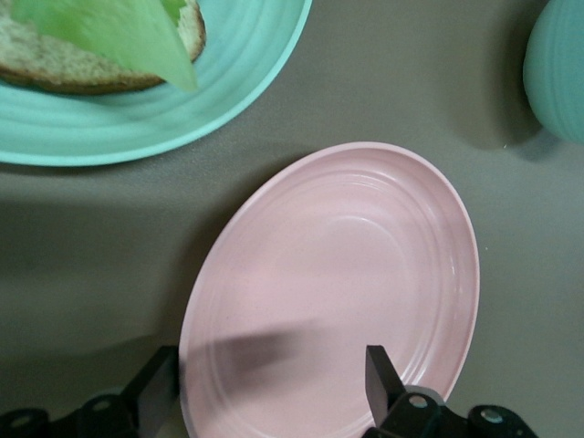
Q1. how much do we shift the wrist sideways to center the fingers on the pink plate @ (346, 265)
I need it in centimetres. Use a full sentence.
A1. The side offset from the fingertips to the pink plate @ (346, 265) works out to 4.0 centimetres right.

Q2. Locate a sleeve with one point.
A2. I can't see the sleeve here.

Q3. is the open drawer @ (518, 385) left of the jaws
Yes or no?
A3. The camera can't see the open drawer from here.

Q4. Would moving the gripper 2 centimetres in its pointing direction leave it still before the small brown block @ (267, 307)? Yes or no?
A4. The camera can't see the small brown block from here.

